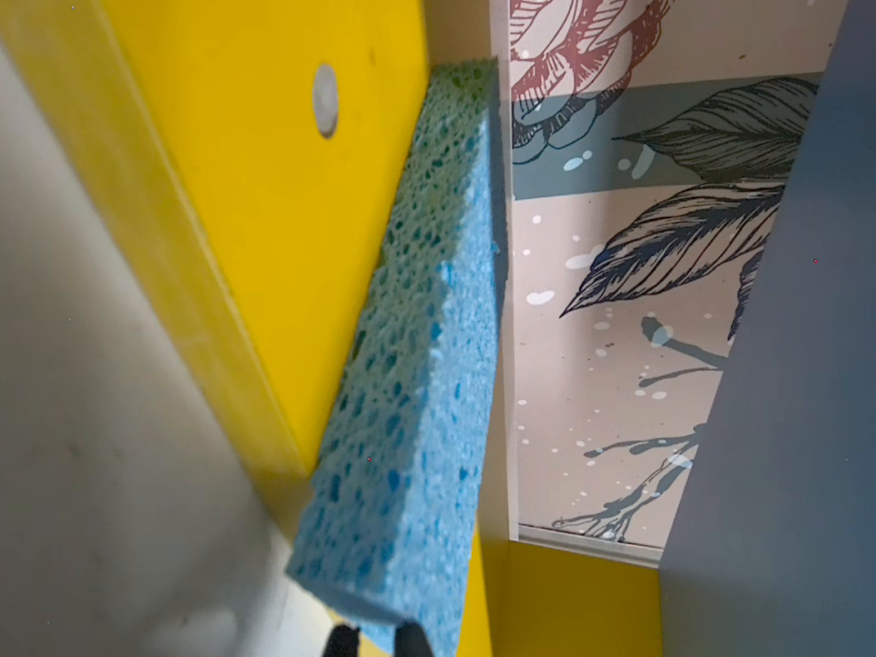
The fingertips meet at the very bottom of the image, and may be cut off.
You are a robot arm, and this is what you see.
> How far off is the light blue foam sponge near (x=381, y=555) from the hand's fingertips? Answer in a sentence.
The distance separating the light blue foam sponge near (x=381, y=555) from the fingertips is 0.9 in.
